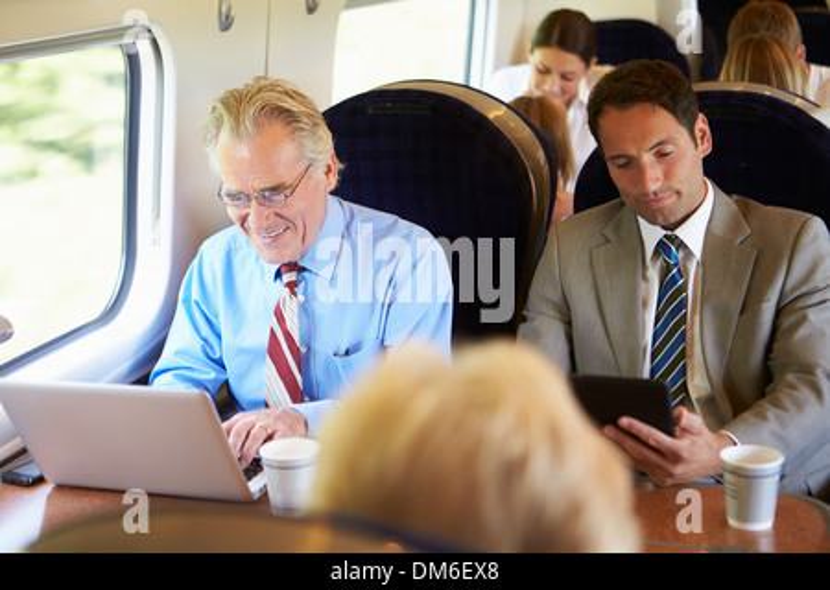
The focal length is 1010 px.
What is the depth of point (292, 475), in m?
1.441
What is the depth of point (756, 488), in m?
1.359
